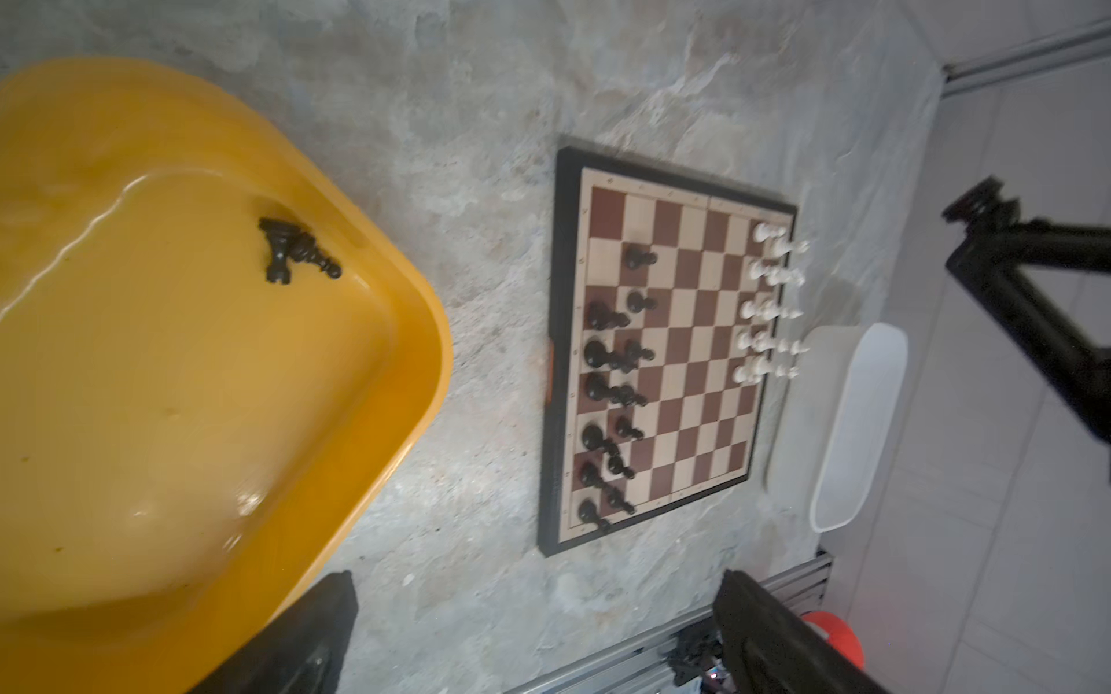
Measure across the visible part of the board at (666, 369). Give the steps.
True size ~ 28.9 cm
Edges: (659, 514), (677, 175)
Size in the image = sqrt((677 - 659)**2 + (514 - 175)**2) = 339 px
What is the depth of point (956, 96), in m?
0.58
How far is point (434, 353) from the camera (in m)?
0.20
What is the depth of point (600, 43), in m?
0.27
